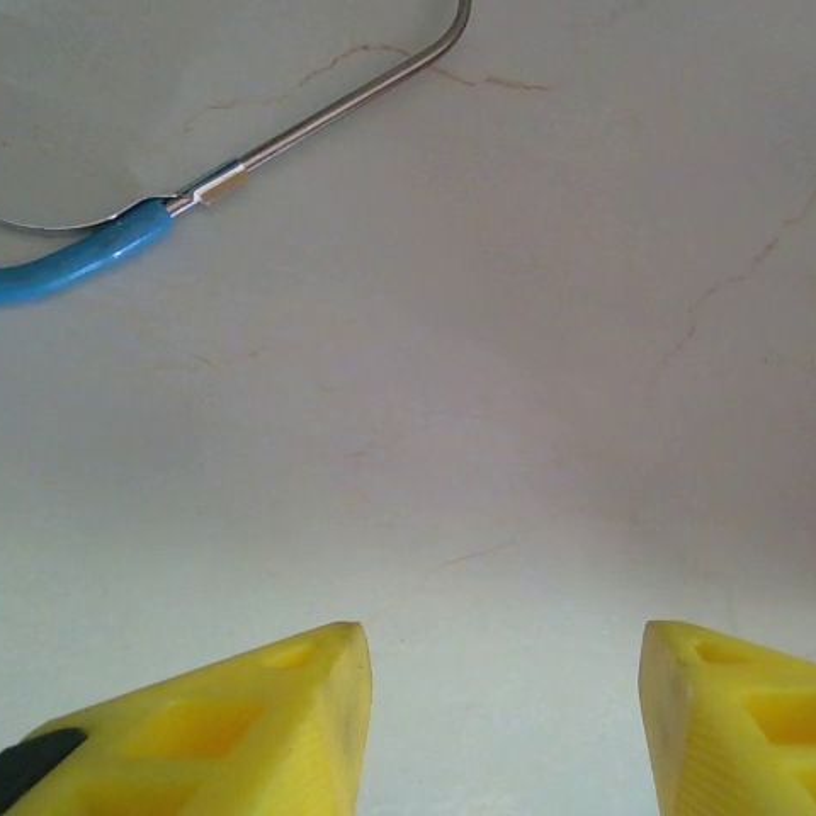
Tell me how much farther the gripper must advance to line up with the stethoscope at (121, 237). 4.1 inches in the pointing direction.
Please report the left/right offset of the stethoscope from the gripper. It's 3.9 inches to the left.
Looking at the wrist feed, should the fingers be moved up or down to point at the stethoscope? Should be up.
